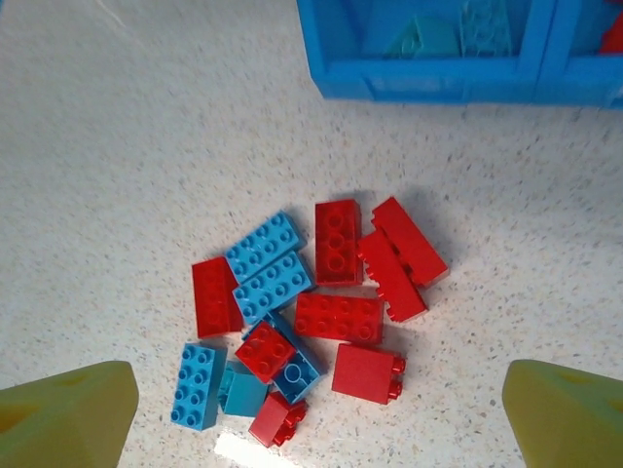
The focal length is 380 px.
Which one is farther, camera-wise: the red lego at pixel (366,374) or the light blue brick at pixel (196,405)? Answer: light blue brick
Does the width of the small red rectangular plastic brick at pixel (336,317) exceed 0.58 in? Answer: Yes
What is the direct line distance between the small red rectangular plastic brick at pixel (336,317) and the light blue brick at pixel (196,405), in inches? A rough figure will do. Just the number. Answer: 5
